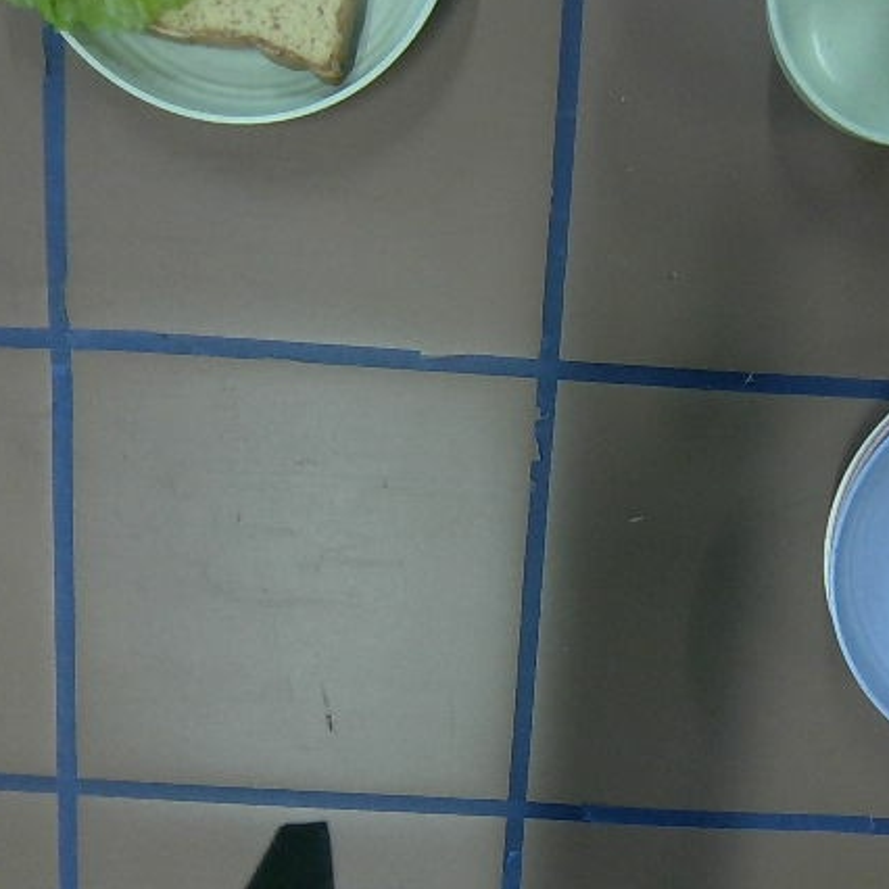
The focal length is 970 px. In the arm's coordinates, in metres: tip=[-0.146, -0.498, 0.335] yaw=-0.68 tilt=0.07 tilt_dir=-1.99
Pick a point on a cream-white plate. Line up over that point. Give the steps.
Cream-white plate: at (199, 82)
Where the gripper would land: (558, 486)
Offset right in the picture ~ -0.167 m
Offset up in the picture ~ 0.198 m
Picture right, in the arm's axes = (cos(yaw), sin(yaw)) = (cos(-0.68), sin(-0.68)) = (0.778, -0.629)
Picture up, in the arm's axes = (-sin(yaw), cos(yaw)) = (0.629, 0.778)
Move = offset right * picture right + offset up * picture up = -0.167 * (0.778, -0.629) + 0.198 * (0.629, 0.778) = (-0.005, 0.259) m
Goal = tip + move = (-0.146, -0.498) + (-0.005, 0.259) = (-0.151, -0.239) m
Length of the move = sqrt((-0.005)**2 + 0.259**2) = 0.259 m
Lined up already (within 0.02 m)? 0.259 >= 0.02, so no
